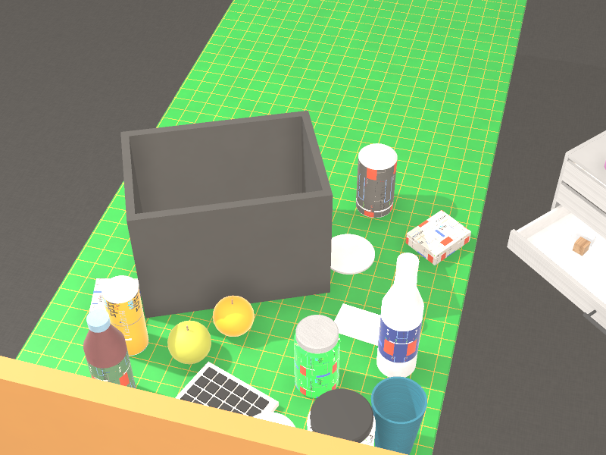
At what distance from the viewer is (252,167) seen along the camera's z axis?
156.1 centimetres

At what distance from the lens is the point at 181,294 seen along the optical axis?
4.825ft

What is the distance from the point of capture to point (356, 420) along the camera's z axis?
1.191m

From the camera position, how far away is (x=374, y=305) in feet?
4.960

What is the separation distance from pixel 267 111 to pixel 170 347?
62.3 centimetres

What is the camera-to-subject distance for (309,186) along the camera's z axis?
1.520 meters

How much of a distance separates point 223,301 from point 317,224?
0.190m

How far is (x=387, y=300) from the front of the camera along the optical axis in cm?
131.9

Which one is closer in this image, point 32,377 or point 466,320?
point 32,377

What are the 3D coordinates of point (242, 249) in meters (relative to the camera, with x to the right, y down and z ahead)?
(-0.092, 0.033, 1.422)

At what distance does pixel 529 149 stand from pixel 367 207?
5.383 feet

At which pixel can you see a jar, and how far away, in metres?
(317, 356), 1.312 metres

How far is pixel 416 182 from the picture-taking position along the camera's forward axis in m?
1.715

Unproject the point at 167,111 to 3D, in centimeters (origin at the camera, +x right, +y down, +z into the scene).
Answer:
(-26.8, -22.9, 185.9)

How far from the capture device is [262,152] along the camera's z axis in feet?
5.054

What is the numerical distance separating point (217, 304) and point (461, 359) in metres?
1.234

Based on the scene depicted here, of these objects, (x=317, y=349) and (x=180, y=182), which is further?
(x=180, y=182)

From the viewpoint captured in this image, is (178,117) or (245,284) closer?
(245,284)
